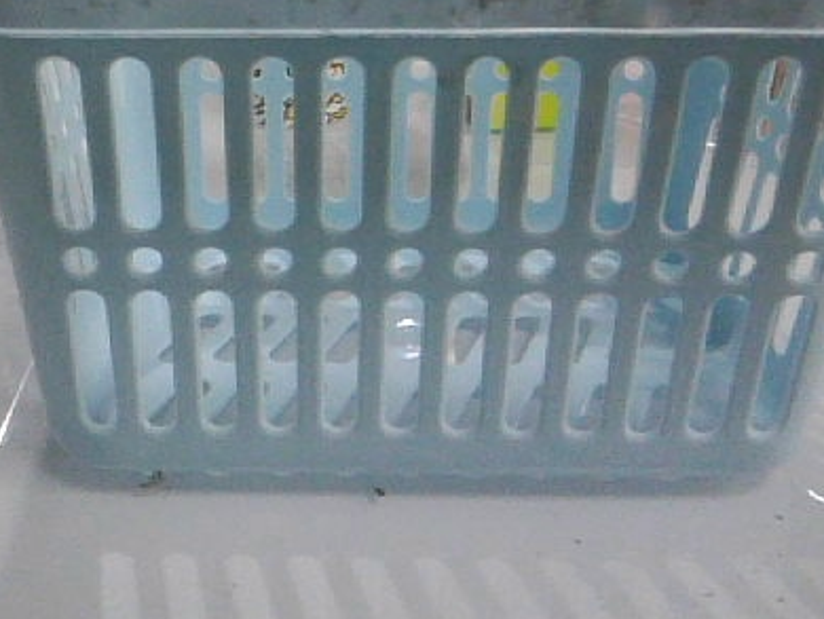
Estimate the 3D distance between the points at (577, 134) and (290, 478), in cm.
15.5
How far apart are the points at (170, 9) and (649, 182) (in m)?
0.140
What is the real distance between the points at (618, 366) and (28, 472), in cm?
20.0
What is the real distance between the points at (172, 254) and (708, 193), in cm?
15.3
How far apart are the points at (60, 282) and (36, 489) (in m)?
0.084
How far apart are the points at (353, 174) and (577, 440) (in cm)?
11.9
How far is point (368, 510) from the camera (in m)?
0.340
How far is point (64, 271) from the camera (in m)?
0.307
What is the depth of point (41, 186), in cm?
29.5
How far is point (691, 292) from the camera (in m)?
0.306
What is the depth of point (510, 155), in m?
0.284
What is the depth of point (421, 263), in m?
0.303
